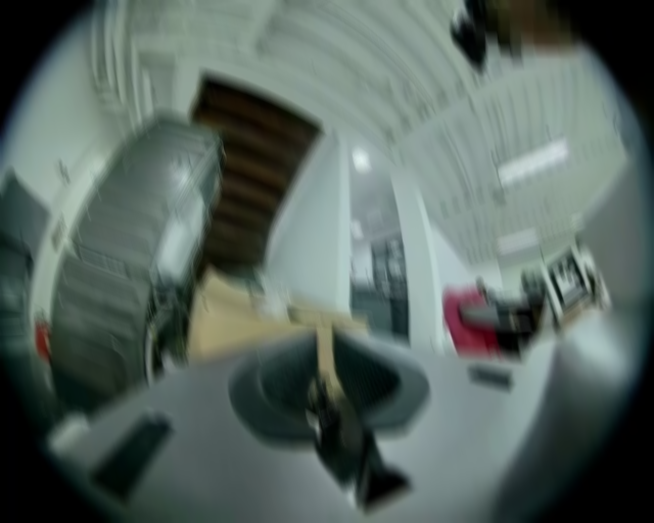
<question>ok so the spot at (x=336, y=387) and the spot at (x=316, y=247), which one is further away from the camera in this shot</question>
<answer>spot at (x=316, y=247)</answer>
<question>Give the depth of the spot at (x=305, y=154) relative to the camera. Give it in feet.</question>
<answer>4.8</answer>
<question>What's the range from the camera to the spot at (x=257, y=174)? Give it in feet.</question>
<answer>4.7</answer>
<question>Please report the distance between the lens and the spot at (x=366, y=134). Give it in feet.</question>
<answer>4.0</answer>
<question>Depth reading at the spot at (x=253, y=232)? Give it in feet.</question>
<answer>6.4</answer>
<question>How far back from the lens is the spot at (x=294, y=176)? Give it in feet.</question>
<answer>5.2</answer>
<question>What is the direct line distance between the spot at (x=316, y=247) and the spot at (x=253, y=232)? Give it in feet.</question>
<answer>4.1</answer>
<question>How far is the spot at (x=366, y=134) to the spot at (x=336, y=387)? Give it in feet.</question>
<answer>6.0</answer>
